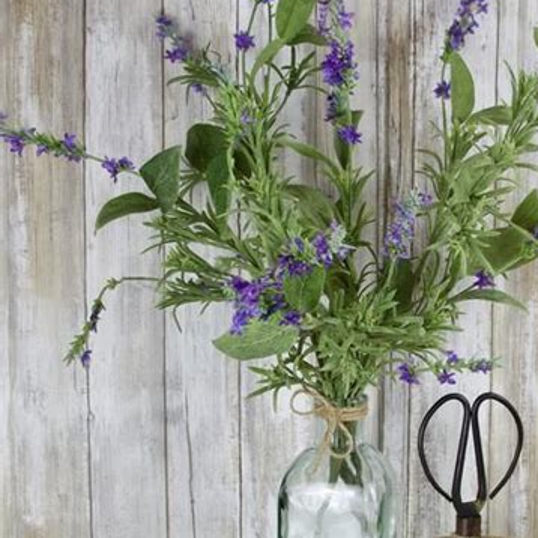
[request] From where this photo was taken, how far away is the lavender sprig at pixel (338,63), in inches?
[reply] The depth is 51.5 inches.
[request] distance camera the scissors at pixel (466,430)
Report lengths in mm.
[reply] That's 1371 millimeters.
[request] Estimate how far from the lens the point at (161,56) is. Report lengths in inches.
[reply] 56.7 inches, roughly.
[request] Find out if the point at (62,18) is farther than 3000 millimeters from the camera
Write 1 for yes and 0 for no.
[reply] 0
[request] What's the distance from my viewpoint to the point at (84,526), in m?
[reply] Close to 1.488 meters.
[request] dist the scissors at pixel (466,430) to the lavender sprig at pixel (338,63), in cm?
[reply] Approximately 26.5 centimeters.
